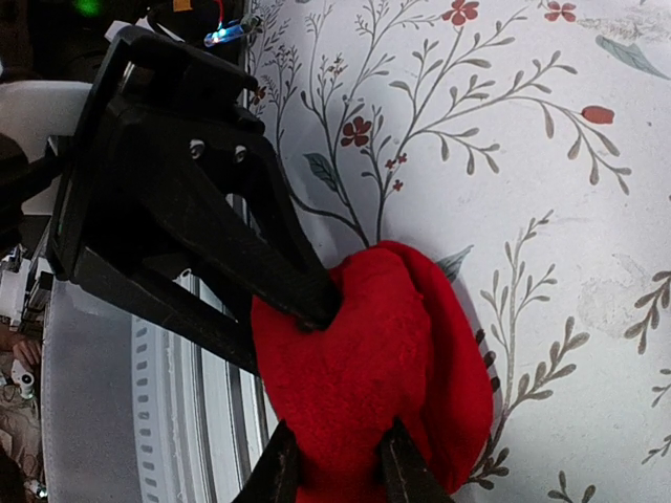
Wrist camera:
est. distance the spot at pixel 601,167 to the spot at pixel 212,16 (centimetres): 31
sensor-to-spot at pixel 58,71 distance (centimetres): 11
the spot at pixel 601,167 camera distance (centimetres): 9
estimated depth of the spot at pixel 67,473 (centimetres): 27
